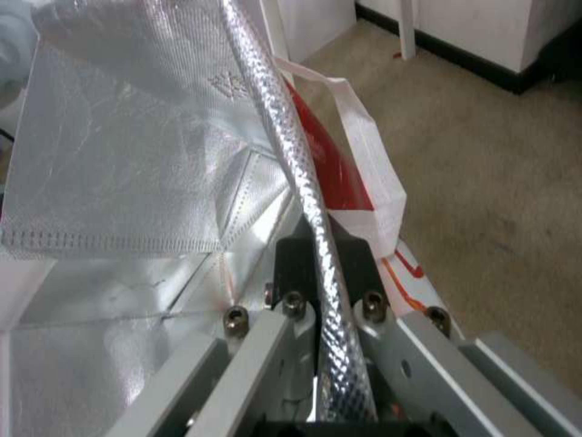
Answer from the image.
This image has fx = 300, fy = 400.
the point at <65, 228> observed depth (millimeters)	205
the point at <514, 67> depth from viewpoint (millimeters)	877
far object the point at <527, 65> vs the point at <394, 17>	point at <394, 17>
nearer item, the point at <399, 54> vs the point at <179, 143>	point at <179, 143>
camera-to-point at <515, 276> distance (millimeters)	633
